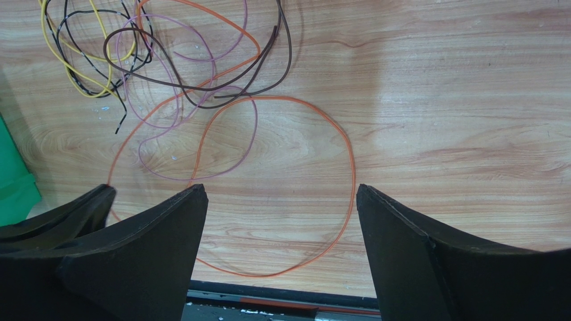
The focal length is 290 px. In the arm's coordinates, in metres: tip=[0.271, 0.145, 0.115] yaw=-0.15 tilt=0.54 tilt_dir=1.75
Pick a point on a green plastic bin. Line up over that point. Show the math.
Green plastic bin: at (20, 197)
Spot straight below the gripper: (305, 136)
Gap right in the image ≈ -0.308 m
Gap up in the image ≈ -0.077 m
Image right, in the arm's axes = (cos(yaw), sin(yaw)) = (cos(-0.15), sin(-0.15)) = (0.989, -0.149)
Image up, in the arm's axes = (-sin(yaw), cos(yaw)) = (0.149, 0.989)
Move = gap right × image right + gap up × image up = -0.308 × (0.989, -0.149) + (-0.077) × (0.149, 0.989) = (-0.316, -0.030) m
Goal = tip + move = (0.271, 0.145) + (-0.316, -0.030) = (-0.045, 0.115) m
Distance to move = √((-0.316)² + (-0.030)²) = 0.317 m
Lined up before the move (within 0.02 m)? 0.317 ≥ 0.02, so no
